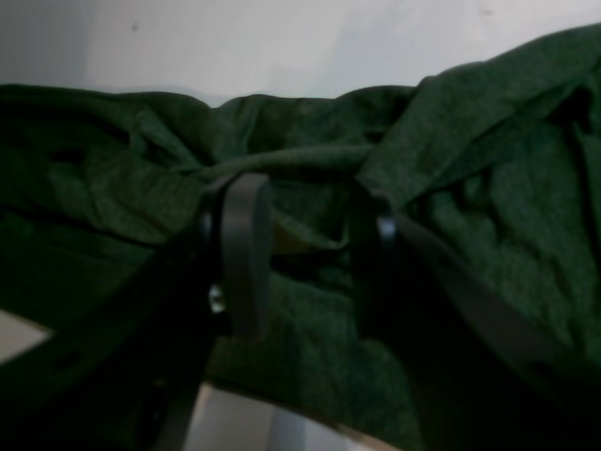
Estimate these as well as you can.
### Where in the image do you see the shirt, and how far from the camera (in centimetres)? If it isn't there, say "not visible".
(520, 182), 18.2 centimeters

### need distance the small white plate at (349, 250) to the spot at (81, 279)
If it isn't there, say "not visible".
not visible

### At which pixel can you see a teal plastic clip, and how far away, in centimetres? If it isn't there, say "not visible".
not visible

